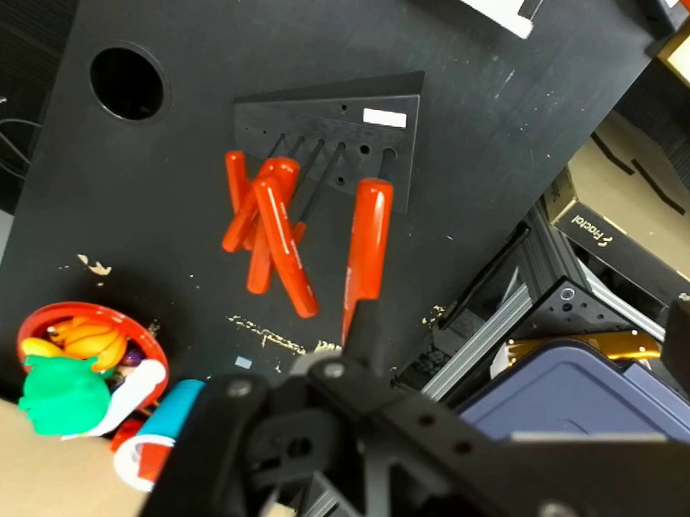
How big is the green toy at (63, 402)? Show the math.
Actual size ≈ 9.0 cm
Edge pixels: (63, 434), (65, 357)
Apparent size = √((65 − 63)² + (434 − 357)²) = 77 px
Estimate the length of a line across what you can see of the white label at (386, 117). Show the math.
Actual size ≈ 4.3 cm
Edge pixels: (363, 114), (406, 121)
Apparent size = √((406 − 363)² + (121 − 114)²) = 44 px
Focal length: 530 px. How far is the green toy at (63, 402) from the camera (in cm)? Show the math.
Depth = focal length × actual size / apparent size = 530 × 9.0 / 77 = 61.9 cm
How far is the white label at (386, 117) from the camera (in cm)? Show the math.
Depth = focal length × actual size / apparent size = 530 × 4.3 / 44 = 51.8 cm
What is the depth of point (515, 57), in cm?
52.7
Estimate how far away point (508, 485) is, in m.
0.074
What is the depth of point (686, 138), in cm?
142.2
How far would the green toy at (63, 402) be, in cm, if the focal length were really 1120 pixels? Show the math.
Depth = focal length × actual size / apparent size = 1120 × 9.0 / 77 = 130.9 cm
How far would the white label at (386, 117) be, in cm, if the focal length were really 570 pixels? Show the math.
Depth = focal length × actual size / apparent size = 570 × 4.3 / 44 = 55.7 cm
